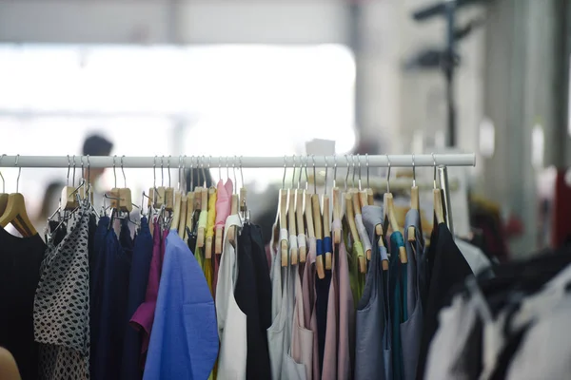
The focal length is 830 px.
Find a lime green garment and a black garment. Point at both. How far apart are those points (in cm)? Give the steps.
Lime green garment: pixel (354, 266), depth: about 172.8 cm
Black garment: pixel (322, 313), depth: about 168.6 cm
Offset in the image plane: about 11.4 cm
Depth offset = 172.8 - 168.6 = 4.2 cm
Straight-line distance = sqrt(offset in the image plane^2 + depth offset^2) = sqrt(11.4^2 + 4.2^2) = 12.1 cm
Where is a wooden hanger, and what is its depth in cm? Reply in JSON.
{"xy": [317, 227], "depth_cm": 174.9}
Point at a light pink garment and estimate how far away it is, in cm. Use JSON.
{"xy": [344, 317], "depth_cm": 164.5}
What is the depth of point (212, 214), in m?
1.738
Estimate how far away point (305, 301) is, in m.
1.682
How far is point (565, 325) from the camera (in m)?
1.318
